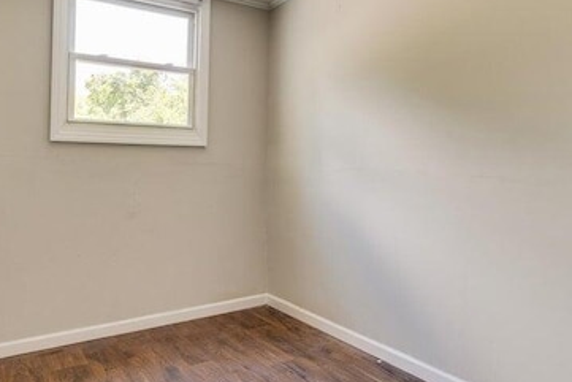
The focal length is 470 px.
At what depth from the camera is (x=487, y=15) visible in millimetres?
2153

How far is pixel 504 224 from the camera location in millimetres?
2120

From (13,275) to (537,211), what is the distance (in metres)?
2.94

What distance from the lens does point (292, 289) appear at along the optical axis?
3636 millimetres

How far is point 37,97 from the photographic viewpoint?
9.60 ft

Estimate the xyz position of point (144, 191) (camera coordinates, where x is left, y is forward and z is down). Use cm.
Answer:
(101, 334, 0)

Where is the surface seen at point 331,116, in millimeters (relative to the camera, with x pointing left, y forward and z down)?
(-316, 3170, -514)

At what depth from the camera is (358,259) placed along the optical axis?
2988 millimetres

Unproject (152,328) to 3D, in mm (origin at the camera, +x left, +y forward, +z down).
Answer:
(945, 3370, 975)

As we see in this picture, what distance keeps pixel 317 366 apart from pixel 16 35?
2.70 meters

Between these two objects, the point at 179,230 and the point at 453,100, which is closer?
the point at 453,100

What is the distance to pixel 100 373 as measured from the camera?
269cm

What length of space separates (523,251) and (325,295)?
5.03 ft

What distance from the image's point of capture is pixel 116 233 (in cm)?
324

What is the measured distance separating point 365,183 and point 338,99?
62 cm

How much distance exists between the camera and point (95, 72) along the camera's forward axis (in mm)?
3142

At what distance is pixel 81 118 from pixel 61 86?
0.77 ft

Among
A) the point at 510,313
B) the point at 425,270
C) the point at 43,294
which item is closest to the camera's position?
the point at 510,313

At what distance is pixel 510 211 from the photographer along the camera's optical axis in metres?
2.09

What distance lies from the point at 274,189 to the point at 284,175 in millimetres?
176

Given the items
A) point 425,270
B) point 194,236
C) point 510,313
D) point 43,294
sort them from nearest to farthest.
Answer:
point 510,313 → point 425,270 → point 43,294 → point 194,236

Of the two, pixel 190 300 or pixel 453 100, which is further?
pixel 190 300
